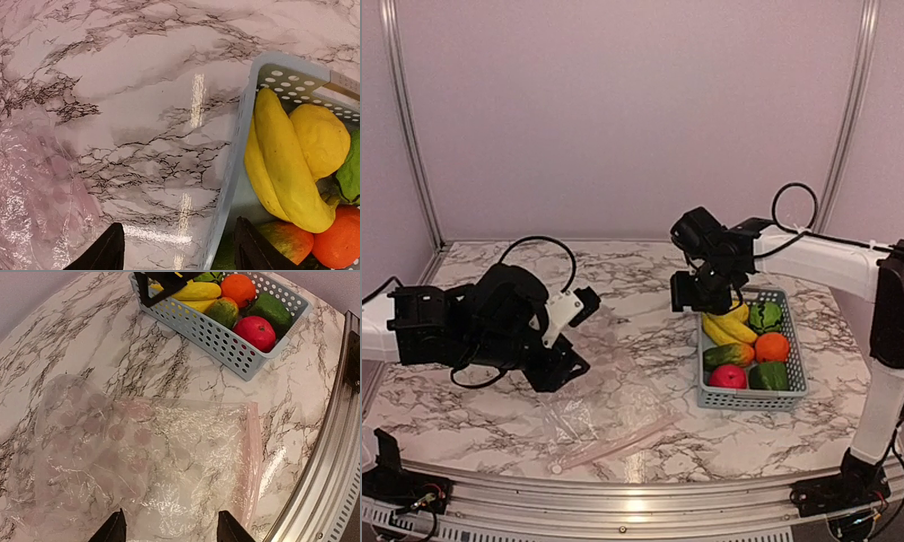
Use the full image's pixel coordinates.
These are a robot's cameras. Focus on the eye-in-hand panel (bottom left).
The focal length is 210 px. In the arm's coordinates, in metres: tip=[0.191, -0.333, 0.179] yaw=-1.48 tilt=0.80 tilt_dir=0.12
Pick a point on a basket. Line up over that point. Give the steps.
Basket: at (214, 338)
Going straight down, the gripper lands at: (176, 501)
Error right in the image ≈ 0.065 m
Error up in the image ≈ 0.228 m
Image right, in the arm's axes = (cos(yaw), sin(yaw)) = (cos(-1.48), sin(-1.48)) = (0.091, -0.996)
Image up, in the arm's axes = (-sin(yaw), cos(yaw)) = (0.996, 0.091)
Move = error right × image right + error up × image up = 0.065 × (0.091, -0.996) + 0.228 × (0.996, 0.091) = (0.233, -0.044) m
Goal = tip + move = (0.191, -0.333) + (0.233, -0.044) = (0.424, -0.377) m
Distance to move = √(0.233² + (-0.044)²) = 0.237 m
Lined up before the move (within 0.02 m)? 0.237 ≥ 0.02, so no
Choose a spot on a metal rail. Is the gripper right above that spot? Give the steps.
Metal rail: at (329, 465)
Going straight down, the gripper lands at: (176, 501)
Error right in the image ≈ 0.254 m
Error up in the image ≈ 0.026 m
Image right, in the arm's axes = (cos(yaw), sin(yaw)) = (cos(-1.48), sin(-1.48)) = (0.091, -0.996)
Image up, in the arm's axes = (-sin(yaw), cos(yaw)) = (0.996, 0.091)
Move = error right × image right + error up × image up = 0.254 × (0.091, -0.996) + 0.026 × (0.996, 0.091) = (0.049, -0.251) m
Goal = tip + move = (0.191, -0.333) + (0.049, -0.251) = (0.240, -0.584) m
Distance to move = √(0.049² + (-0.251)²) = 0.256 m
Lined up (within 0.02 m)? 0.256 ≥ 0.02, so no
